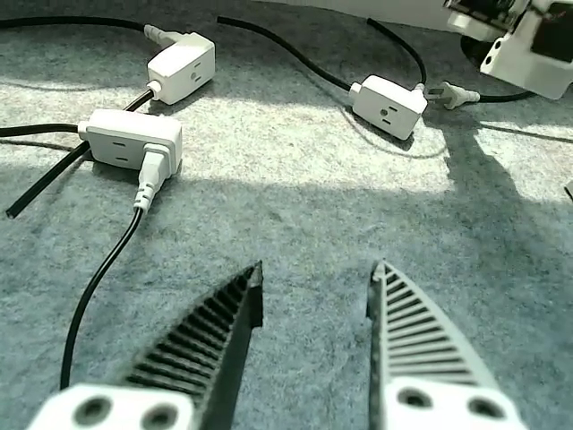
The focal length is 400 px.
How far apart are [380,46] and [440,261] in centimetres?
23.7

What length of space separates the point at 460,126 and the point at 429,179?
8.1 cm

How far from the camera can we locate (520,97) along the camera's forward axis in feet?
1.28

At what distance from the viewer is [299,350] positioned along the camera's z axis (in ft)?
0.66

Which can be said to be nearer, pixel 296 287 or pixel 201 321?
pixel 201 321

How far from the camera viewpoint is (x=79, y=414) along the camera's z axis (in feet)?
0.23

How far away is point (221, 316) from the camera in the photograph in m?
0.11

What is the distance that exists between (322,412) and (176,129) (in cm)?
16.5

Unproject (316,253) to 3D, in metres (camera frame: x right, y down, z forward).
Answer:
(0.018, 0.022, 0.236)

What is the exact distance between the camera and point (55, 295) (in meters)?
0.19

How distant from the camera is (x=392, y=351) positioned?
91mm

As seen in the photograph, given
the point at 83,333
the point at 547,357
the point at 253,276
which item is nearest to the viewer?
the point at 253,276

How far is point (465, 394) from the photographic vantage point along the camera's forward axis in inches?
2.97

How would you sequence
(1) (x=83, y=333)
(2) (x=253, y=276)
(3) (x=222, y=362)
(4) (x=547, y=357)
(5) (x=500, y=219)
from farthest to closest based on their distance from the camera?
1. (5) (x=500, y=219)
2. (4) (x=547, y=357)
3. (1) (x=83, y=333)
4. (2) (x=253, y=276)
5. (3) (x=222, y=362)

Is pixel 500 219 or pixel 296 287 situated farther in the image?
pixel 500 219

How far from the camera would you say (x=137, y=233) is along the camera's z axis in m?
0.22

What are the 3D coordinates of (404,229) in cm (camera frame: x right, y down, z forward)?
(7.6, 0.9, 26.2)

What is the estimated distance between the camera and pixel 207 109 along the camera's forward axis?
0.29m

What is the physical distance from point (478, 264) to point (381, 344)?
0.632 feet

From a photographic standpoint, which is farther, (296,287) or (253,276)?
(296,287)

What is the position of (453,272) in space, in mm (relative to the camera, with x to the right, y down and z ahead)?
(103, 35, 250)

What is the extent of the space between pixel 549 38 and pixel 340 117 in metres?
0.14

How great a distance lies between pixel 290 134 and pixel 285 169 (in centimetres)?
3.5
